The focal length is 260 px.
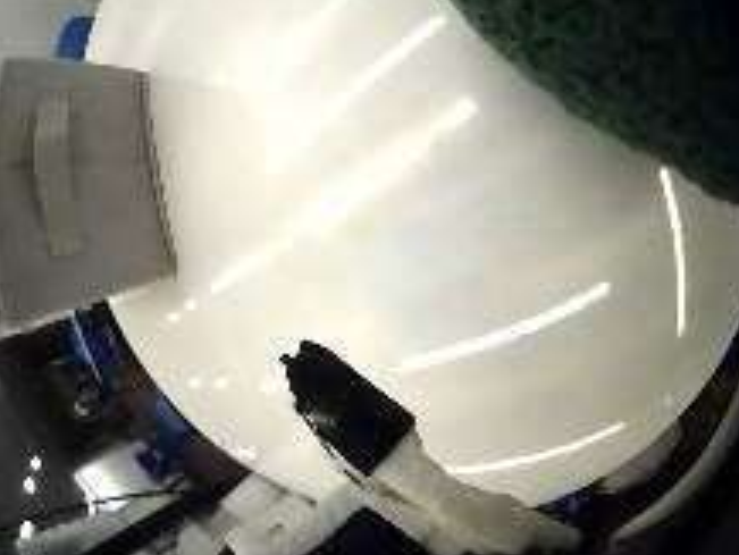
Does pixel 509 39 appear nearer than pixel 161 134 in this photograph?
Yes

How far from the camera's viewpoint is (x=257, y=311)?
0.17 metres

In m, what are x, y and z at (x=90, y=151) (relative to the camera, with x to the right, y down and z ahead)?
(-0.222, -0.091, 0.109)

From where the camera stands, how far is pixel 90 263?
12.2 cm

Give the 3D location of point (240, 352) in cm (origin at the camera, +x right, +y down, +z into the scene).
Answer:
(-10.3, 6.6, 19.4)

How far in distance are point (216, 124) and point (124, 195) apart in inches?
4.46

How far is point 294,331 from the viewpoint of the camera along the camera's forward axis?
0.16m

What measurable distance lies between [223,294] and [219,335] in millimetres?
47

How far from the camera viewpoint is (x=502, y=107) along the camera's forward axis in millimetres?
78

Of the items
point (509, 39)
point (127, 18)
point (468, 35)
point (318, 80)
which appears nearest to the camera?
point (509, 39)

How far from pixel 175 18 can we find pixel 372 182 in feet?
0.82

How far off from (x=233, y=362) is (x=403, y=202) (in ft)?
0.65

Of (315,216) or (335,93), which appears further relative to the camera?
(315,216)

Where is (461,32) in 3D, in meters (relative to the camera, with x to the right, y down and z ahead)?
(0.042, -0.091, 0.070)

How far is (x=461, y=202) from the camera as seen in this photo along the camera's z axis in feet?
0.32

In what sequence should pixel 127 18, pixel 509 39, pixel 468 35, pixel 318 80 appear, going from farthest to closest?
1. pixel 127 18
2. pixel 318 80
3. pixel 468 35
4. pixel 509 39

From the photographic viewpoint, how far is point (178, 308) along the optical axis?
0.726 feet

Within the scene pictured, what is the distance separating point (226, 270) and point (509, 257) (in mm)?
174

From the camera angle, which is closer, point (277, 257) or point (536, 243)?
point (536, 243)

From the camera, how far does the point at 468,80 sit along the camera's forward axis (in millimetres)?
78

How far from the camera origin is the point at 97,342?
178.3 centimetres

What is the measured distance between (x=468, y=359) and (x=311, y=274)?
0.293 ft

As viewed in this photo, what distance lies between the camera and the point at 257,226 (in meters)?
0.14
